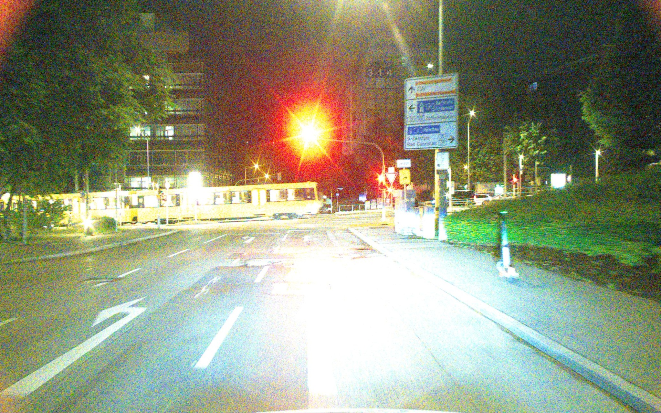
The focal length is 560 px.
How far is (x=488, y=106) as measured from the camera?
79307 mm

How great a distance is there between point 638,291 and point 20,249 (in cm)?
1806

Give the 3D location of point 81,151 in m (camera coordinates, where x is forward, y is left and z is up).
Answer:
(18.59, 8.50, 1.63)

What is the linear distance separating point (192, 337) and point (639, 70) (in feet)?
132

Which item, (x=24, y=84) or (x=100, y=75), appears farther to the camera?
(x=100, y=75)

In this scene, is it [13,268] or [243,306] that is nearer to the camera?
[243,306]

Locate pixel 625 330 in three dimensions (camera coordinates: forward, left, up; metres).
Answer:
(6.21, -3.24, -1.36)

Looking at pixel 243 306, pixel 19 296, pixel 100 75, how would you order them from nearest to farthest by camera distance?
pixel 243 306 → pixel 19 296 → pixel 100 75

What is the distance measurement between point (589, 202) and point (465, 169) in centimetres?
6638

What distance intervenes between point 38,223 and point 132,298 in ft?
53.8

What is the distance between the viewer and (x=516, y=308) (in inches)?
306

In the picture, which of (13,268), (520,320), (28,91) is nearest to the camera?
(520,320)

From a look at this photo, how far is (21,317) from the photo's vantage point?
25.7ft

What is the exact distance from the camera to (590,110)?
137 feet

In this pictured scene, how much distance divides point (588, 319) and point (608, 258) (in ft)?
14.1

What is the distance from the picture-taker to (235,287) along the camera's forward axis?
10337 mm

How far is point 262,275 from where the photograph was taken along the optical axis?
1224cm

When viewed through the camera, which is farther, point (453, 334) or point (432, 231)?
point (432, 231)

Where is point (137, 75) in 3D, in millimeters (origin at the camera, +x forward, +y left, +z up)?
(20434, 7275, 4455)

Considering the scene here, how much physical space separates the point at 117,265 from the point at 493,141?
69517 millimetres

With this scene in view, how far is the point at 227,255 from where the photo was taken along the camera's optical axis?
1696cm

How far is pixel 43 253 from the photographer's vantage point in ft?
58.1

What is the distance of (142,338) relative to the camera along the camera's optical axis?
251 inches
